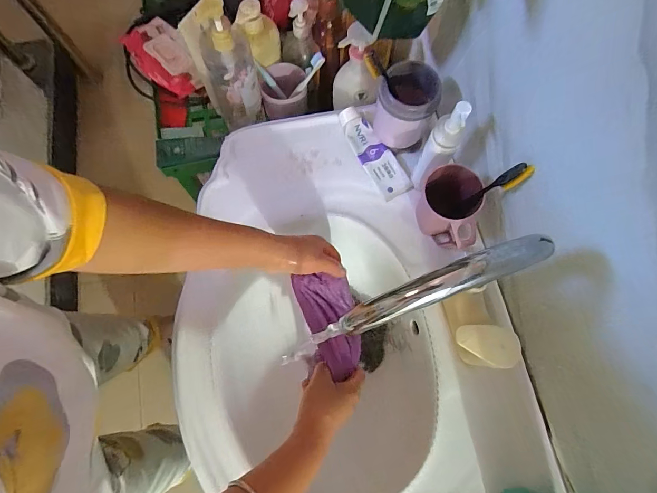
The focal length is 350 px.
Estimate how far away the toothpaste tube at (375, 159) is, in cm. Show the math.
Edge pixels: (344, 109), (400, 194)
Physical size ~ 16.9 cm
Size in the image = sqrt((400 - 344)**2 + (194 - 109)**2) = 102 px
Depth = focal length * physical size / size in the image = 350 * 16.9 / 102 = 58.0 cm
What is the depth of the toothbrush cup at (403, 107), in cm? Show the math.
Edge pixels: (405, 60), (405, 149)
Physical size ~ 13.7 cm
Size in the image = 149 - 60 = 89 px
Depth = focal length * physical size / size in the image = 350 * 13.7 / 89 = 53.9 cm
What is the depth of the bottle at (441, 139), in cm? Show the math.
Edge pixels: (462, 101), (419, 190)
Physical size ~ 13.9 cm
Size in the image = sqrt((462 - 419)**2 + (190 - 101)**2) = 99 px
Depth = focal length * physical size / size in the image = 350 * 13.9 / 99 = 49.1 cm
